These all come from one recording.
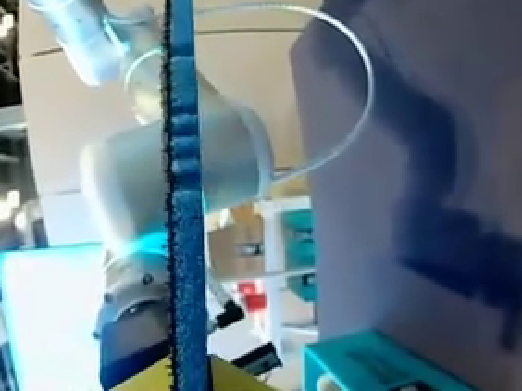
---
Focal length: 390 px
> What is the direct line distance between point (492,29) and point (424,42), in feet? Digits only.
0.4
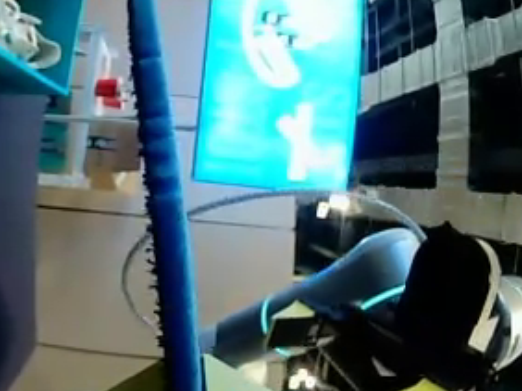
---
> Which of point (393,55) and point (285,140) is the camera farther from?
point (393,55)
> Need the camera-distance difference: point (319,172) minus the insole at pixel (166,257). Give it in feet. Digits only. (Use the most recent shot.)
4.9
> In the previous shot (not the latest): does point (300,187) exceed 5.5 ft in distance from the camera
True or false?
True
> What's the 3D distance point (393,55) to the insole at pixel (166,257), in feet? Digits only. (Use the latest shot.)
22.7
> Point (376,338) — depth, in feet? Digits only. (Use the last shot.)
0.8
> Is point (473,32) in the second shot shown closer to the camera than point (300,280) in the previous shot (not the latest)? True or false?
False
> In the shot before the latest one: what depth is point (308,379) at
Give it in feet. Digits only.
2.1
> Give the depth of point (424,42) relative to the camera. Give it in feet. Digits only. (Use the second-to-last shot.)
1.5
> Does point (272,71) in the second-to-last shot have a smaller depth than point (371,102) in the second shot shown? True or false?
True
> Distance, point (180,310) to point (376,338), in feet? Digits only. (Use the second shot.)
0.7
